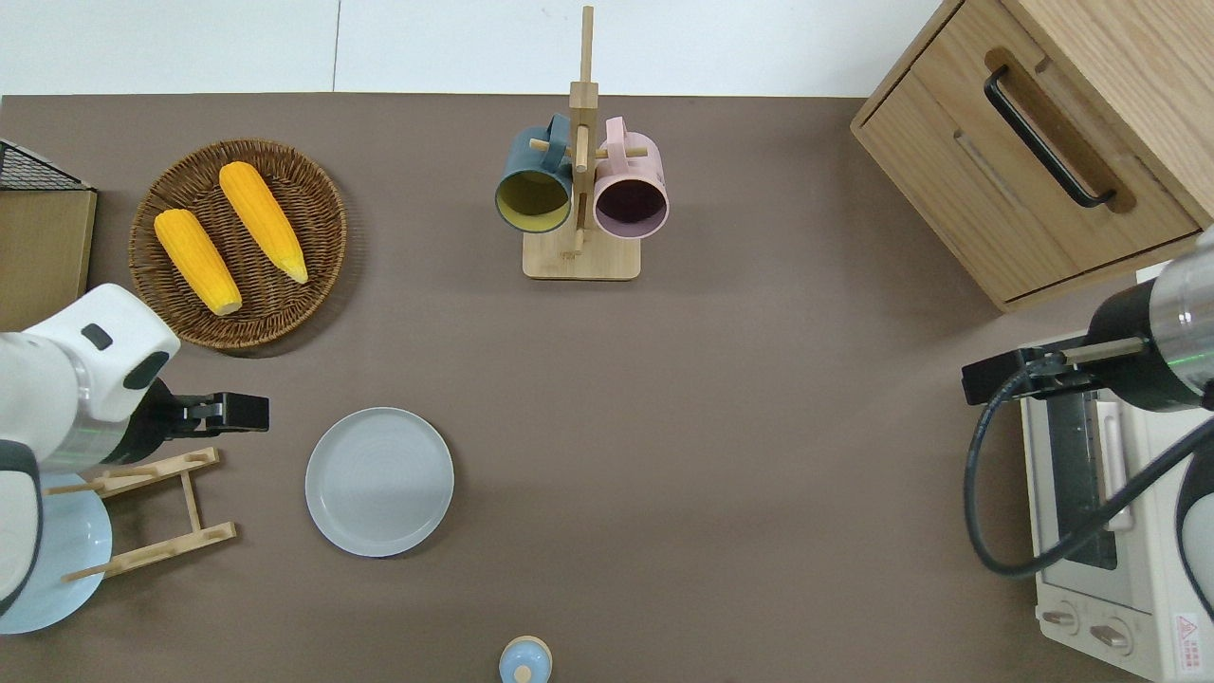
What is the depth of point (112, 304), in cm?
43.9
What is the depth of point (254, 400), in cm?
55.6
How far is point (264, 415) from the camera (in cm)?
56.7
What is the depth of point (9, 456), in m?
0.349
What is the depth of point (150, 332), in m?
0.437
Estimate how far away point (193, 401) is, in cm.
52.4
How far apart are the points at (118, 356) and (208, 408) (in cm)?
10.2
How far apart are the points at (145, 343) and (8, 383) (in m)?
0.082
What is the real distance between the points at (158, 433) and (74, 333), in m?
0.098
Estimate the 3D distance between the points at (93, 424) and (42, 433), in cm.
3.2
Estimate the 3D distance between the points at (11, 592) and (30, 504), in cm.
4.5
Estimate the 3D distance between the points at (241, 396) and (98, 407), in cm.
12.6
